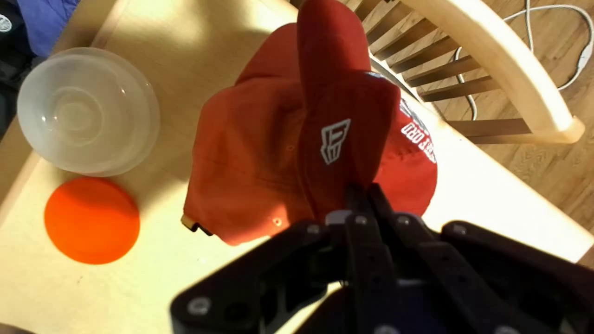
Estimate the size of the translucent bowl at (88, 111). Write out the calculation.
Actual size ≈ 19.1 cm
Edge pixels: (77, 173), (100, 49)
Size in the image = √((100 − 77)² + (173 − 49)²) = 126 px
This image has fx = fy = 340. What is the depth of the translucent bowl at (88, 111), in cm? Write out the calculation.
Depth = focal length × actual size ÷ size in the image = 340 × 19.1 ÷ 126 = 51.5 cm
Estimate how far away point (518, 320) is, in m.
0.07
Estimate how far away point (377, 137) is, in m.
0.16
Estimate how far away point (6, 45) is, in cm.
68.3
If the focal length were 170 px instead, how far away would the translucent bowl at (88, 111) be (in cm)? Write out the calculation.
Depth = focal length × actual size ÷ size in the image = 170 × 19.1 ÷ 126 = 25.8 cm
